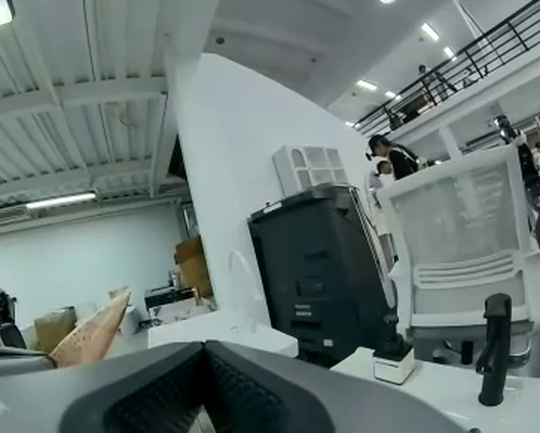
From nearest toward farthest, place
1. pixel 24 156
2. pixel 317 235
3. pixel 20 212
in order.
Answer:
1. pixel 317 235
2. pixel 24 156
3. pixel 20 212

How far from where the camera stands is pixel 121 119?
2.07 m

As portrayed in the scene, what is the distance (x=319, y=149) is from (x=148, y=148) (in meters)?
2.35

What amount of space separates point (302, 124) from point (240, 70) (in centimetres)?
118.2

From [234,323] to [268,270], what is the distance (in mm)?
435

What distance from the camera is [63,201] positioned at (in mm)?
2493

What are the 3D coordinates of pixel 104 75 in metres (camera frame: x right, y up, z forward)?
(-1.361, 1.312, 1.458)

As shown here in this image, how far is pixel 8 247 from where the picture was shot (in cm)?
226.9

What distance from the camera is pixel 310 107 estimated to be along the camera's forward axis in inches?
138.84

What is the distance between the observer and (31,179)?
2074 mm

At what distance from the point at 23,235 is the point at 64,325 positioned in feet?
6.21

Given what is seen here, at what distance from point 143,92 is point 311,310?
83.69 inches

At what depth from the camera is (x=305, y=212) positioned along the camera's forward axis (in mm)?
1161

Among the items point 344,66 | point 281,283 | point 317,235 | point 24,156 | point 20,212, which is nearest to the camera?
point 317,235

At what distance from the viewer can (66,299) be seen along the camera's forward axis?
274.8cm

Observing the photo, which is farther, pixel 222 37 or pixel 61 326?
pixel 222 37

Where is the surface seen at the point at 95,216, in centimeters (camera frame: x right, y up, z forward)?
(-318.9, 4.3, 334.1)

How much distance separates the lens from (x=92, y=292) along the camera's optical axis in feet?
10.00

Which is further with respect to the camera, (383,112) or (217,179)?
(383,112)

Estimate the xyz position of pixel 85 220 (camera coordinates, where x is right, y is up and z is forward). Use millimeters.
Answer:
(-3353, -38, 3220)

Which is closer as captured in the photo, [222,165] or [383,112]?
[222,165]

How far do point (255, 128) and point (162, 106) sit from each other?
1.17m

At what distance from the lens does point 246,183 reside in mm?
2406
